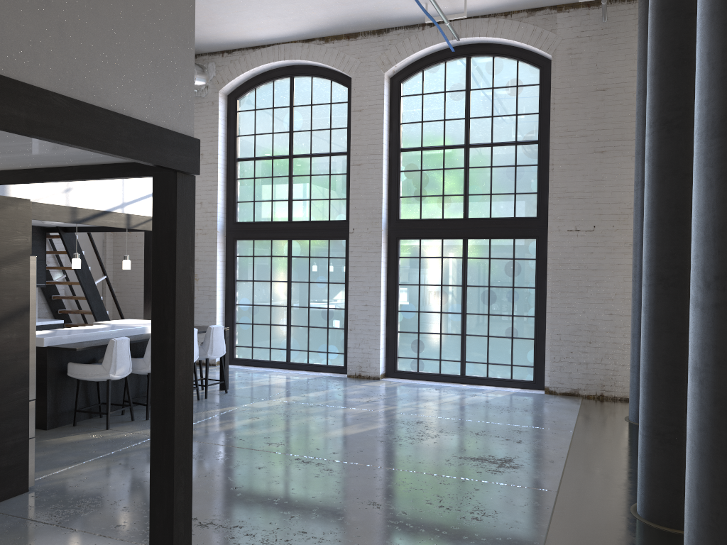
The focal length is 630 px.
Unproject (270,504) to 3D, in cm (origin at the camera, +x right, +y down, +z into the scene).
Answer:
(-67, 160, 453)

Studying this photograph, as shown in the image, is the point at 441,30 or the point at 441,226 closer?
the point at 441,30

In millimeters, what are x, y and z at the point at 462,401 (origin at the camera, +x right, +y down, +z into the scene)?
(1299, 1562, 8254)

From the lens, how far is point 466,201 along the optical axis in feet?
31.3

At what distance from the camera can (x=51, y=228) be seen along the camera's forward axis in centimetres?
960

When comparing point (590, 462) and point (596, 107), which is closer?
point (590, 462)

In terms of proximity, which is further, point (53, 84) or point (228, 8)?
point (228, 8)

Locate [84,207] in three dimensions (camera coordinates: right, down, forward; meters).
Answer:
(-3.37, -0.90, 7.60)

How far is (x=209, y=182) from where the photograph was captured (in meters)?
10.9

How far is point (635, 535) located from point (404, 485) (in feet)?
5.57

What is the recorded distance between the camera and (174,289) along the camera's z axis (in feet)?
10.8

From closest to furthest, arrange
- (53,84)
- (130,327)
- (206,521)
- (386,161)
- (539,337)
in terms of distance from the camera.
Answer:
(53,84), (206,521), (130,327), (539,337), (386,161)

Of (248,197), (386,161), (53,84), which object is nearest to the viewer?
(53,84)

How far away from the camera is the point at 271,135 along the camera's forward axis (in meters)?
10.8

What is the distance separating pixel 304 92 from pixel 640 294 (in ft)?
20.7

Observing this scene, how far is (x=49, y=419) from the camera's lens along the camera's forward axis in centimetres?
650

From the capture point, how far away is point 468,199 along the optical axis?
954 cm

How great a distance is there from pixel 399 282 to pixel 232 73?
4.58 m

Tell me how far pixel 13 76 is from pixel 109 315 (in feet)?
32.8

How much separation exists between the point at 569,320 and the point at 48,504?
6713mm

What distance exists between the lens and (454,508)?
4510 mm

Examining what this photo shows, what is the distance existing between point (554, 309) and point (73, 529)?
6663mm

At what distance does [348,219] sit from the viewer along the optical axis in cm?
1022
